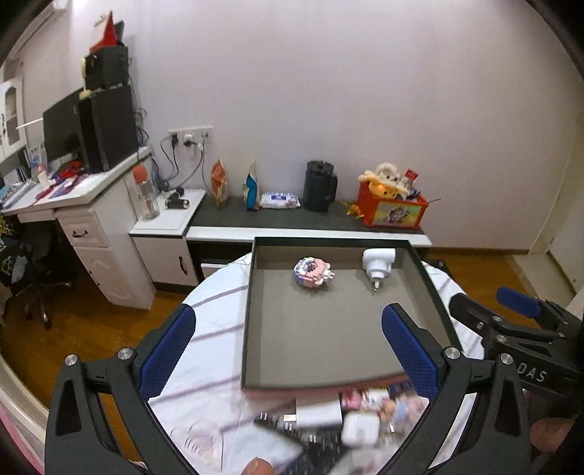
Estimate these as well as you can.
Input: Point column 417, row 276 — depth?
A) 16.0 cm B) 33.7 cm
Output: B)
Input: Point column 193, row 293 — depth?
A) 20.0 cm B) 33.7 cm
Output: B)
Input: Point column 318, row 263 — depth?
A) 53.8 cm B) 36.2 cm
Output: B)
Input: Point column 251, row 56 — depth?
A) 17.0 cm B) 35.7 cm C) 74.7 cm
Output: C)
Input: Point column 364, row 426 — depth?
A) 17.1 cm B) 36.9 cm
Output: A)
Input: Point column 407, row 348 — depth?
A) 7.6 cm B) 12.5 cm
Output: A)
